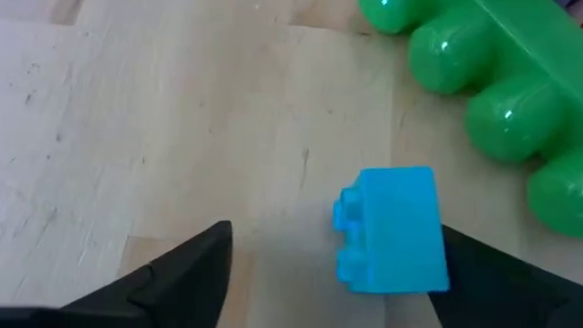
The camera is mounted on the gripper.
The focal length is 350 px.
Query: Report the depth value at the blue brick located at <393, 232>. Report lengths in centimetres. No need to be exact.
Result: 8
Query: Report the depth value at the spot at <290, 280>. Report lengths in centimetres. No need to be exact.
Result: 11
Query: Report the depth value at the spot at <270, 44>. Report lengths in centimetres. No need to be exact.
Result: 14
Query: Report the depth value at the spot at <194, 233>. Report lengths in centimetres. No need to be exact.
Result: 12
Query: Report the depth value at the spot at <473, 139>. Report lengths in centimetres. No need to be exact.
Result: 12
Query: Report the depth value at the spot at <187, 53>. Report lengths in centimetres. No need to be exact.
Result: 14
